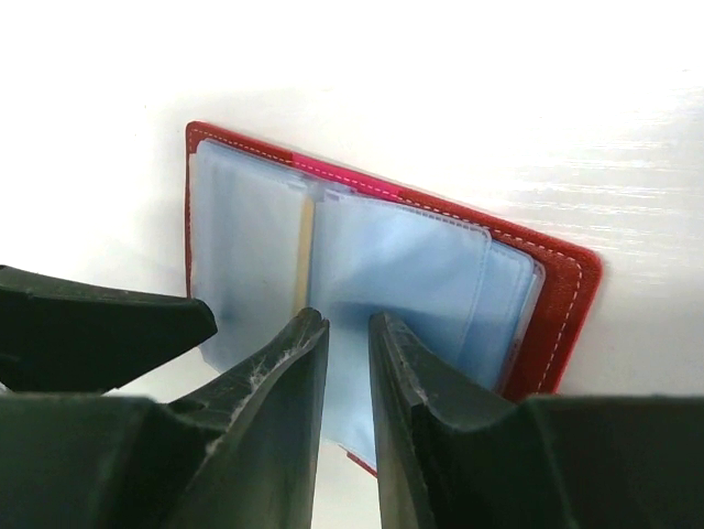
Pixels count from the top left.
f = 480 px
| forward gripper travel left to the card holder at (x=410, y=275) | 6 mm |
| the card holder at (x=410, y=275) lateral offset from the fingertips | Right by 19 mm |
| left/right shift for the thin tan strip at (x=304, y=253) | Left by 16 mm |
